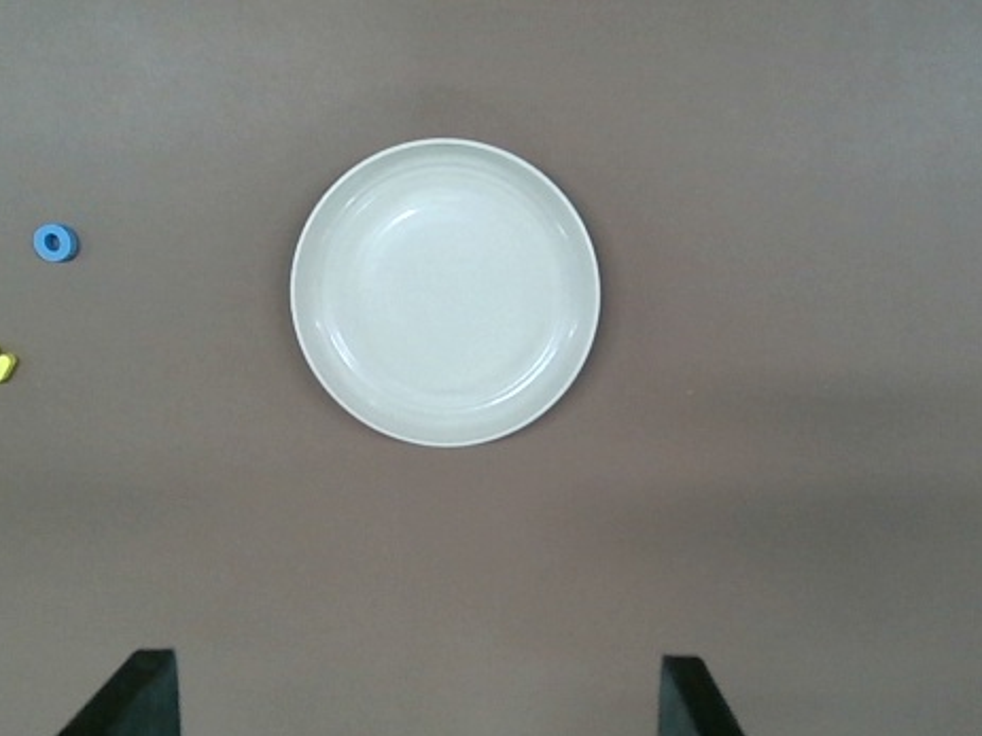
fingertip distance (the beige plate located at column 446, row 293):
399 mm
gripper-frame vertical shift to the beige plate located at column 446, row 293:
68 mm up
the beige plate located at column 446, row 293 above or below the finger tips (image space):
above
